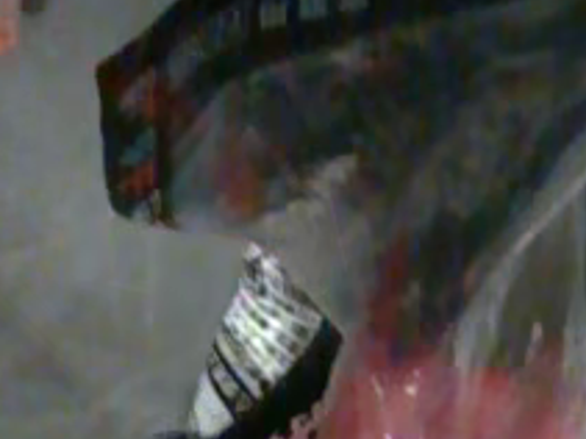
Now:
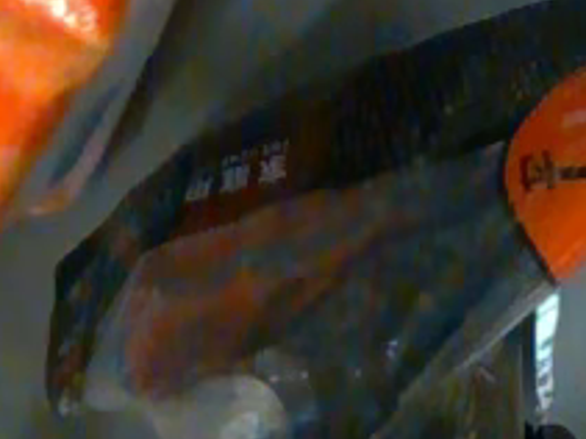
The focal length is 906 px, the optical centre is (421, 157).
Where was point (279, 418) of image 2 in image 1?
moved
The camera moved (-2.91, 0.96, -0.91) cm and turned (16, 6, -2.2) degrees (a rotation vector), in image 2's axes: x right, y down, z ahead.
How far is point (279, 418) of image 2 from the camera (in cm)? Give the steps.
In image 1: it moved, so can't triangulate
Depth by eye ≈ 6.9 cm
